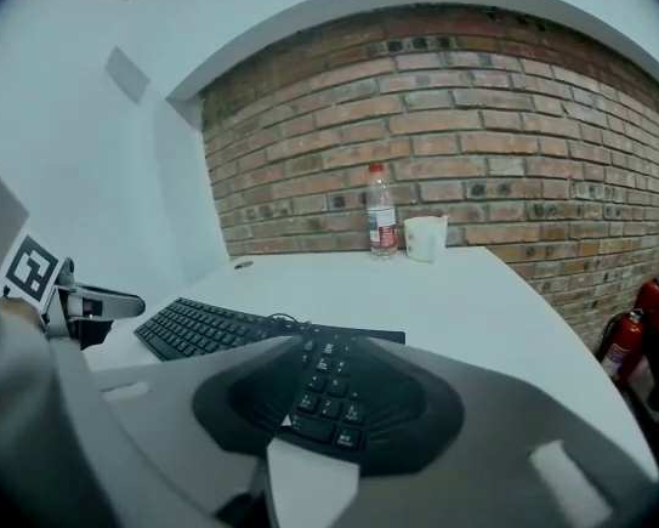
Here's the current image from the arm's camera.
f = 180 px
From the viewpoint of this photo, the surface at (374, 262) is 43.2 centimeters away.
In camera coordinates, the surface at (500, 215) has a depth of 36.0 centimeters.
Seen from the camera, the surface at (370, 285) lies at a depth of 33.8 centimeters.
